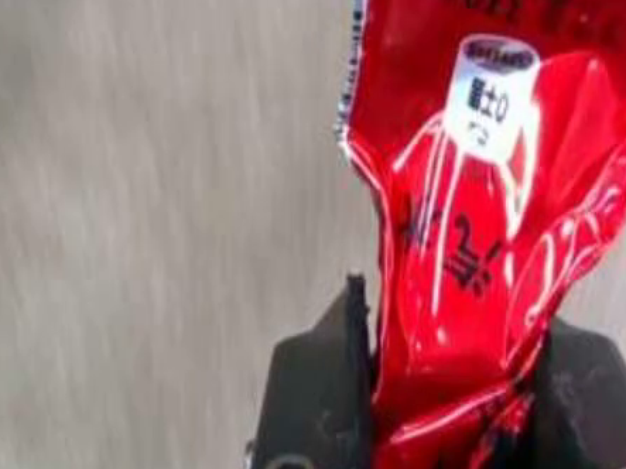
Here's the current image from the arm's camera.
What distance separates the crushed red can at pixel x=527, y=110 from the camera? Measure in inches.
3.7 inches

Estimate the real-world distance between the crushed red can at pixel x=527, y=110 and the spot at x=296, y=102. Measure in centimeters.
17.6 centimeters

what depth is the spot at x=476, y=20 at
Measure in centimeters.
9.3 centimeters

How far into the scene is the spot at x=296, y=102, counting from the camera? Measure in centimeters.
26.3 centimeters

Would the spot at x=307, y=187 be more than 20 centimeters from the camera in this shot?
Yes

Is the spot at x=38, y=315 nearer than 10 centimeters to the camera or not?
No

